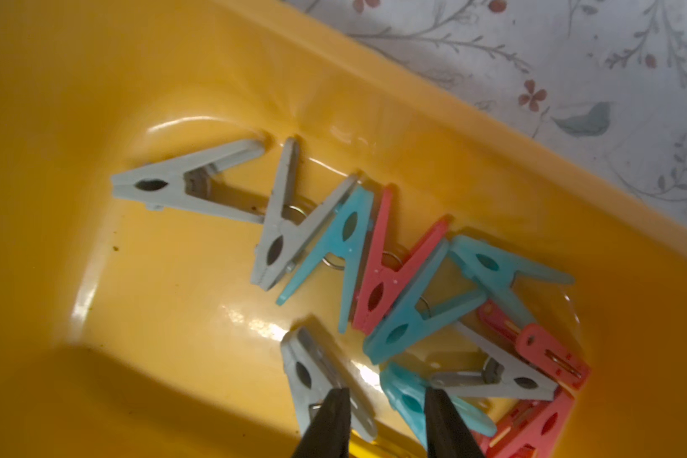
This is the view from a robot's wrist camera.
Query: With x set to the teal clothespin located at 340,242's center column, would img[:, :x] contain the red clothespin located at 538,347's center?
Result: no
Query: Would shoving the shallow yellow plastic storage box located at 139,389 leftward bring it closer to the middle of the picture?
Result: no
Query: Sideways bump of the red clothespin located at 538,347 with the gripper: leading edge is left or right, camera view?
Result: right
